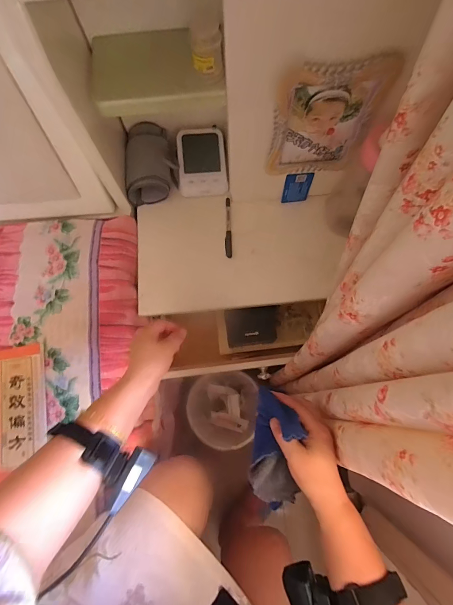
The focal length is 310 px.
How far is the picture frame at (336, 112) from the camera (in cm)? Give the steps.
Edges: (267, 171), (403, 53)
Actual size ≈ 26.8 cm
Size in the image = √((403 - 267)² + (171 - 53)²) = 180 px
Depth = focal length · actual size / size in the image = 310 · 26.8 / 180 = 46.2 cm
